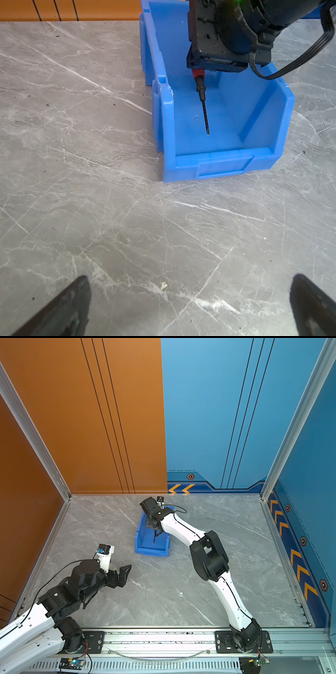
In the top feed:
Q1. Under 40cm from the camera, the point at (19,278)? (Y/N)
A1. Y

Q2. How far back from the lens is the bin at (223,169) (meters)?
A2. approx. 0.256m

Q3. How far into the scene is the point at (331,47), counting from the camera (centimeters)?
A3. approx. 52.9cm

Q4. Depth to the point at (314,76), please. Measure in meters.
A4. approx. 0.446m

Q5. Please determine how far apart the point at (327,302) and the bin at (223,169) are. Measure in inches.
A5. approx. 7.6in

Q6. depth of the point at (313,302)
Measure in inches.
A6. approx. 2.8in

